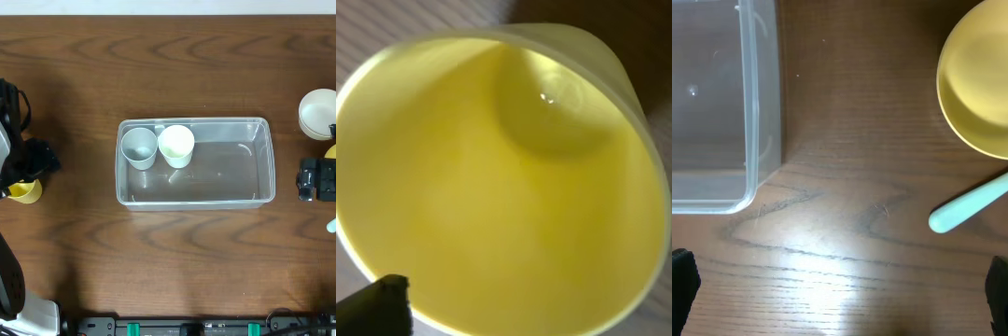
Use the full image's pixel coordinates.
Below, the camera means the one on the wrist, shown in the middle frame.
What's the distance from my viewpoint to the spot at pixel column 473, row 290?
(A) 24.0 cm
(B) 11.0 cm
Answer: B
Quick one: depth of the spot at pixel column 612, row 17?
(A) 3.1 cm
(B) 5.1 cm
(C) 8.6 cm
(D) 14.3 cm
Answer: D
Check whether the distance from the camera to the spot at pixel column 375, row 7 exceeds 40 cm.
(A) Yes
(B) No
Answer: B
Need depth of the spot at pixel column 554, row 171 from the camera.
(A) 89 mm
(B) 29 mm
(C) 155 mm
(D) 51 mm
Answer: C
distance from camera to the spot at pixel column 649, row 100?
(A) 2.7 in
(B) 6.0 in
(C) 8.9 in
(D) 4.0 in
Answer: B
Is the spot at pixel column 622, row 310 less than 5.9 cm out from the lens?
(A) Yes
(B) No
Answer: B
